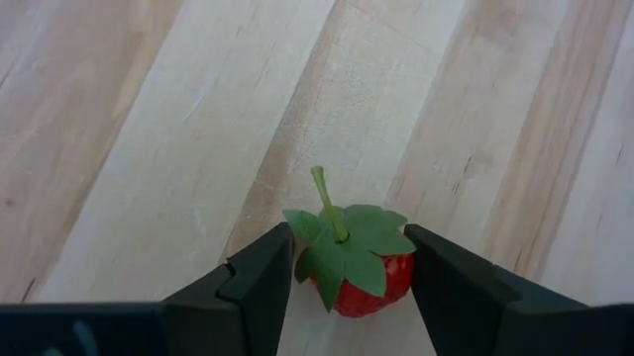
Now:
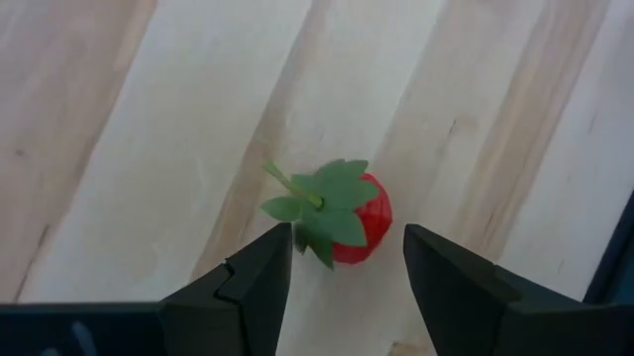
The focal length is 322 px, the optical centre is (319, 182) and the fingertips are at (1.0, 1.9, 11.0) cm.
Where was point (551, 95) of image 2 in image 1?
[571, 126]
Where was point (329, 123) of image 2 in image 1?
[335, 166]
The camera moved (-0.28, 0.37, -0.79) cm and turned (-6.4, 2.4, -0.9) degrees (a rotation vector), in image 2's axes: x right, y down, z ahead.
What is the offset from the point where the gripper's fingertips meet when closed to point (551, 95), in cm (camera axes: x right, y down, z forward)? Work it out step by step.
Match in image 1: (571, 126)
Lens distortion: small
With the camera's turn undone = (571, 126) rotated by (6.4, -2.4, 0.9) degrees = (557, 94)
Disparity in x = 557 - 551 = 6 px, too small to triangulate
Depth by eye ≈ 15.7 cm
Right of the camera ≈ 11.5 cm
Down from the camera ≈ -4.3 cm
From the fingertips = (right, down, depth) - fingertips = (11.5, -4.3, 15.7) - (1.0, 1.9, 11.0) = (10.5, -6.2, 4.7) cm
Between the fingers? no
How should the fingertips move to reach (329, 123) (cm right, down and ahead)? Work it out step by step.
Match in image 1: (335, 166)
Lens distortion: small
With the camera's turn undone = (335, 166) rotated by (6.4, -2.4, 0.9) degrees = (322, 130)
Disparity in x = 322 - 329 = -7 px, too small to triangulate
Depth by eye ≈ 12.6 cm
Right of the camera = (x - centre x) · depth / focal length = (329 - 319) · 12.6 / 322 = 0.4 cm
Down from the camera = (y - centre y) · depth / focal length = (123 - 182) · 12.6 / 322 = -2.3 cm
From the fingertips = (right, down, depth) - fingertips = (0.4, -2.3, 12.6) - (1.0, 1.9, 11.0) = (-0.6, -4.2, 1.6) cm
Between the fingers? no
